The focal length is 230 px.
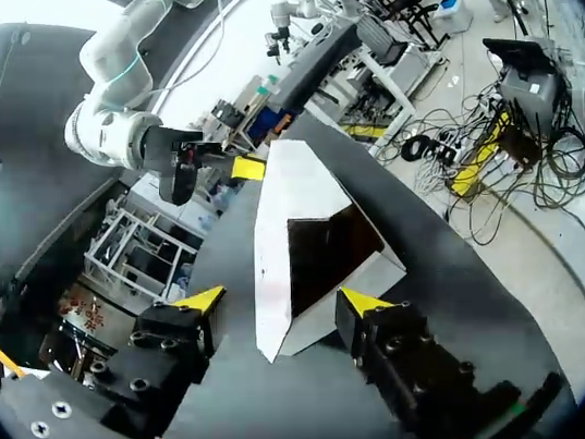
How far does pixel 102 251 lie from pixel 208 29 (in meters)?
4.289

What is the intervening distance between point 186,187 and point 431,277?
32.7 centimetres

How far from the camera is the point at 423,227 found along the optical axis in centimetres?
16.0

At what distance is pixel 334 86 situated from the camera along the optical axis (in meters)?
2.057

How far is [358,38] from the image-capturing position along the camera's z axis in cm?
100.0

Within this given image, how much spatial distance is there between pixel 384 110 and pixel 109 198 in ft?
16.753

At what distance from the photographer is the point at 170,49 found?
3073 mm

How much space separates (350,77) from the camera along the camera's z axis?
5.898 ft

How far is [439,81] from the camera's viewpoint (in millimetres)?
1232

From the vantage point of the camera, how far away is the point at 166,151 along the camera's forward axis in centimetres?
26.6

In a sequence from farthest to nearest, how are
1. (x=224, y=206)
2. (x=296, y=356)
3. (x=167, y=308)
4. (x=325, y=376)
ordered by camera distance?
1. (x=224, y=206)
2. (x=296, y=356)
3. (x=325, y=376)
4. (x=167, y=308)

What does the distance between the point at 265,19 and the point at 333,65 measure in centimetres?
389.1

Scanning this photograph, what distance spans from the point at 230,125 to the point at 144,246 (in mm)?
2772

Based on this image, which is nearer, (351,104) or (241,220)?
(241,220)

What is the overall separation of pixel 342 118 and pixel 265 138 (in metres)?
2.374

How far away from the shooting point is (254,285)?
1.105 ft

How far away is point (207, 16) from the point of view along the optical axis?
2.863 m

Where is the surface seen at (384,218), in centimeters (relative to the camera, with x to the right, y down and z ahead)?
(8.4, 0.0, 20.1)

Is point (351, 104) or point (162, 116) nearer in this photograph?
point (351, 104)

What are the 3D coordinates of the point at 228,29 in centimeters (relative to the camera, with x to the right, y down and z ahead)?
(-125.1, -377.7, 330.5)

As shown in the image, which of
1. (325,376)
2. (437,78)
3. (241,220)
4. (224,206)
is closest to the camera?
(325,376)

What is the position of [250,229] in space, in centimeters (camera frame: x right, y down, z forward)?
(-8.9, 2.1, 47.9)
